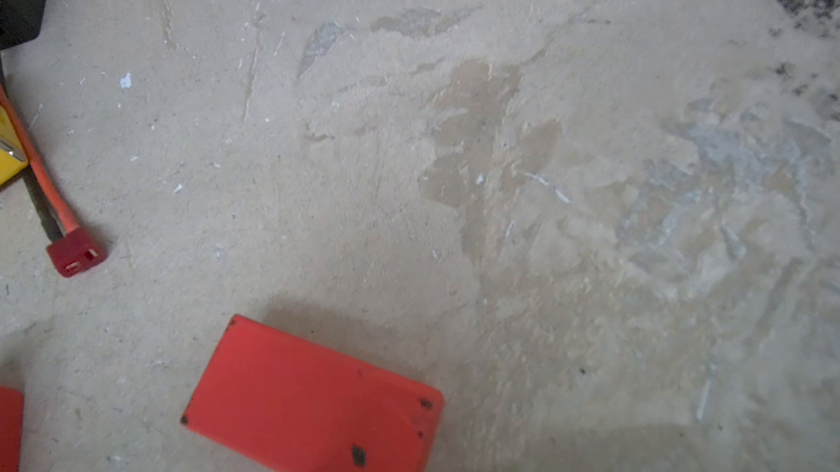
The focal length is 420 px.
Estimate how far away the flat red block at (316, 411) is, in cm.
10.5
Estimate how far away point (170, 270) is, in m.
0.14
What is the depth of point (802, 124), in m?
0.12
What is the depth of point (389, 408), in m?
0.10
